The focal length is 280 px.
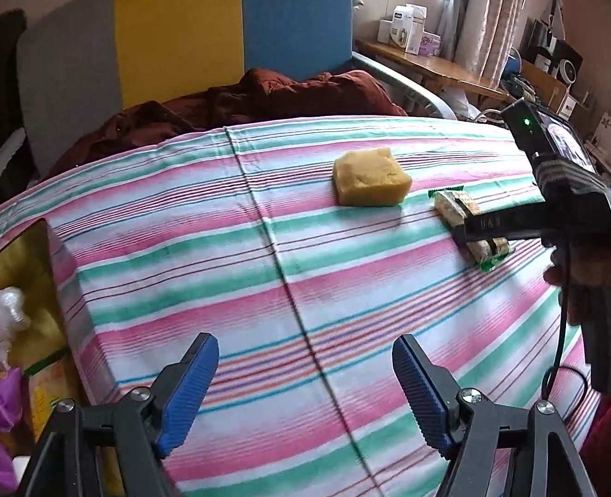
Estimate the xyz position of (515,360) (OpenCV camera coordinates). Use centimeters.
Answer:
(17.6, 9.1, 17.4)

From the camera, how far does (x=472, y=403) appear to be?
6.4 cm

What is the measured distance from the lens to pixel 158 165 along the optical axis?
289 mm

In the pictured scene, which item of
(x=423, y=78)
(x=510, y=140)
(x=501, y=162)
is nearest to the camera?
(x=501, y=162)

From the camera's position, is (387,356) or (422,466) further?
(387,356)

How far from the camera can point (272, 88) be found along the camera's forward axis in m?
0.564

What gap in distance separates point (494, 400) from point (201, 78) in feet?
3.028

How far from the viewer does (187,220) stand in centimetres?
23.6

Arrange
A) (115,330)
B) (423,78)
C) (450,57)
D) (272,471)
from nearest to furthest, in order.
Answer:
(272,471)
(115,330)
(423,78)
(450,57)

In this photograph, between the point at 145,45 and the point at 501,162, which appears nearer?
the point at 501,162

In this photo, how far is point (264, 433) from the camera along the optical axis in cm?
13.5

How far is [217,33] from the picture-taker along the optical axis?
609 mm

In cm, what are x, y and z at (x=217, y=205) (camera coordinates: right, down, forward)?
(-8.1, -4.0, 25.1)

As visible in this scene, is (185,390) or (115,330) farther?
(115,330)

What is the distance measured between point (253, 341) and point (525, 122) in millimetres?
252

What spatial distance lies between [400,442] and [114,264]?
9.91 inches

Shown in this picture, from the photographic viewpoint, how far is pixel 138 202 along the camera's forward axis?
0.248m

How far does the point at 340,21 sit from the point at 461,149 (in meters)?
0.671

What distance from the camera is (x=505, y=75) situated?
1153 millimetres

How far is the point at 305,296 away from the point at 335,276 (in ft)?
0.099

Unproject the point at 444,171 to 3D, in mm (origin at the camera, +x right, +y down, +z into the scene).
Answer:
(190, -107, 344)

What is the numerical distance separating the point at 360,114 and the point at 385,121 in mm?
56

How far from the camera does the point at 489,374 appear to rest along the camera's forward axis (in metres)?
0.167
